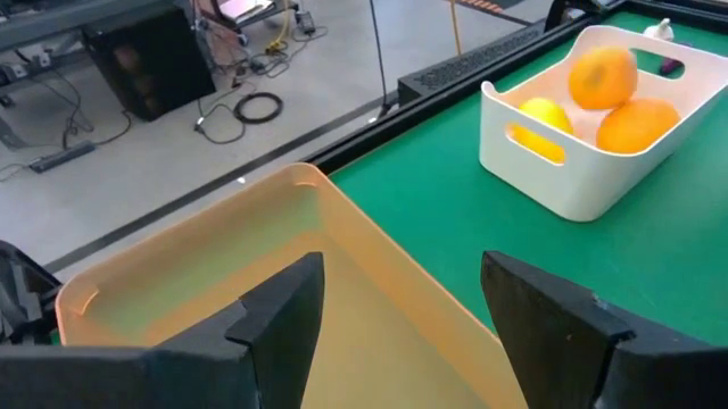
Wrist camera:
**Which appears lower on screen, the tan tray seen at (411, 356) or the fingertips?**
the tan tray seen at (411, 356)

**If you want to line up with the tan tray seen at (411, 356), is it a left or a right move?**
right

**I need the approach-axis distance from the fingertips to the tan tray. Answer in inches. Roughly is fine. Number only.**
4

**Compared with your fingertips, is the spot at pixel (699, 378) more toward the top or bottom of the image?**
bottom

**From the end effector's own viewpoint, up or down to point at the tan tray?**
down

